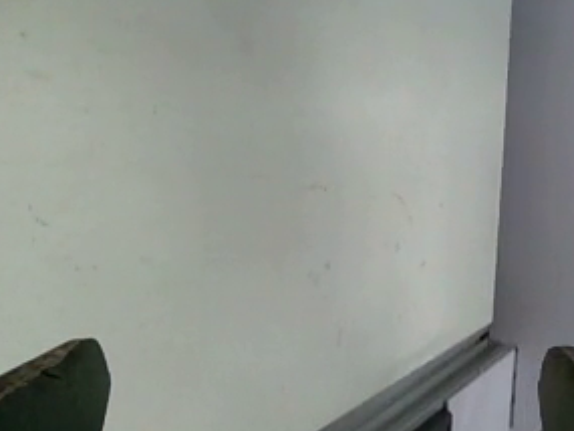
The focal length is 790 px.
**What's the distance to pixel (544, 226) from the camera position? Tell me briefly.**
Somewhere near 0.804 m.

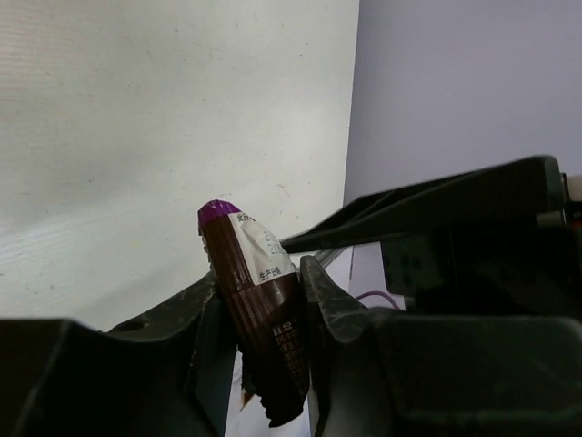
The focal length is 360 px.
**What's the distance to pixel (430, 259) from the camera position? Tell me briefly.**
Somewhere near 0.181 m.

